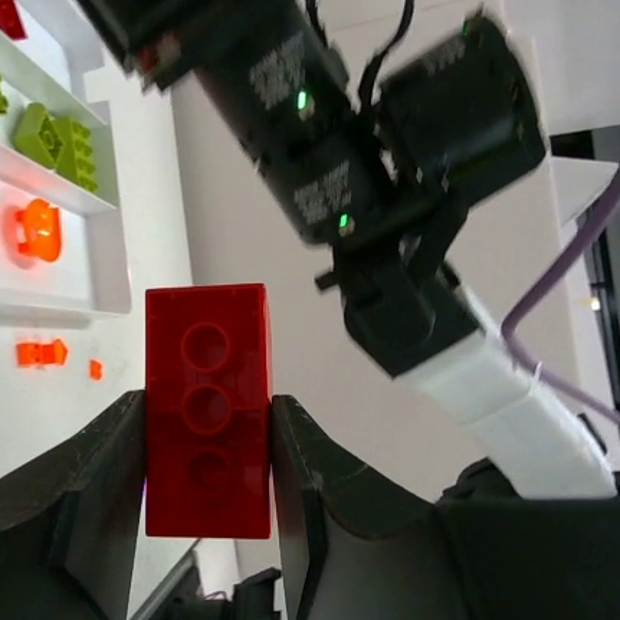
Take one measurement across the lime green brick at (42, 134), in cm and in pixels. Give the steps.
Physical span ≈ 3.9 cm
Opposite edges: (19, 120), (62, 146)
Span in the image = sqrt((62 - 19)^2 + (146 - 120)^2) = 50 px
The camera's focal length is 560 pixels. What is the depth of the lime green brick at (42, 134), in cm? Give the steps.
Depth = focal length * physical span / span in the image = 560 * 3.9 / 50 = 43.7 cm
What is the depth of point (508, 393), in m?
0.345
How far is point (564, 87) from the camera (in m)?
1.427
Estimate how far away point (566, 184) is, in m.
1.386
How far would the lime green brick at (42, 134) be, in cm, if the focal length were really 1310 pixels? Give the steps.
Depth = focal length * physical span / span in the image = 1310 * 3.9 / 50 = 102.2 cm
